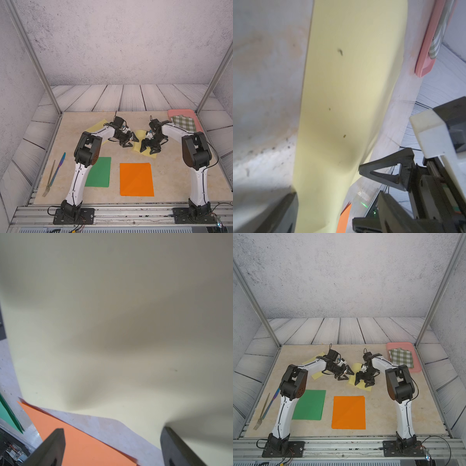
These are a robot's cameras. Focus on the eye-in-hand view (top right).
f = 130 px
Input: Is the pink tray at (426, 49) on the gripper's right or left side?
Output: Right.
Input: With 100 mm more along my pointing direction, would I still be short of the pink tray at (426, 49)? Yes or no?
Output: Yes.
